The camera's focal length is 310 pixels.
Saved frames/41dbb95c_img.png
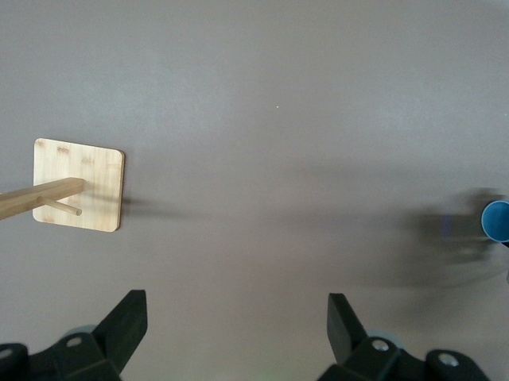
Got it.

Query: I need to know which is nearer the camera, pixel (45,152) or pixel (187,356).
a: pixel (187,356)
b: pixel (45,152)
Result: b: pixel (45,152)
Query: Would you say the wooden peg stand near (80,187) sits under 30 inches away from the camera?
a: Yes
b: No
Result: a: Yes
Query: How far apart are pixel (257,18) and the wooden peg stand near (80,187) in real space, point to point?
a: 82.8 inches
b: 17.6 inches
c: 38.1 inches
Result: b: 17.6 inches
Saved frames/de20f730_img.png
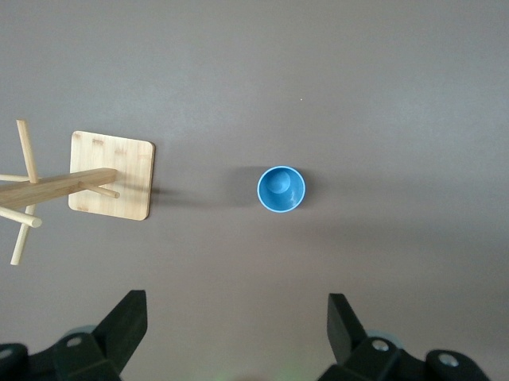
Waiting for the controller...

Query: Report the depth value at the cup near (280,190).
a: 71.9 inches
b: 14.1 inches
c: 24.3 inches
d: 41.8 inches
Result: c: 24.3 inches
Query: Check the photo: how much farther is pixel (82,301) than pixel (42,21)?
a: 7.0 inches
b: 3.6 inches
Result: b: 3.6 inches
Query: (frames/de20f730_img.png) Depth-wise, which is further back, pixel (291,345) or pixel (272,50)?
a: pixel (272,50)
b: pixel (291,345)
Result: b: pixel (291,345)
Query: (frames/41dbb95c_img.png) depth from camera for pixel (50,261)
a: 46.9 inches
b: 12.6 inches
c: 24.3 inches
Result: c: 24.3 inches
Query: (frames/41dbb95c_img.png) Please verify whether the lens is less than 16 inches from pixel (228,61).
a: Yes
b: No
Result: b: No
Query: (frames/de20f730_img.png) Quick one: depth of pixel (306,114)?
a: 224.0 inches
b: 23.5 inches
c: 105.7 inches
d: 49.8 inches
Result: b: 23.5 inches
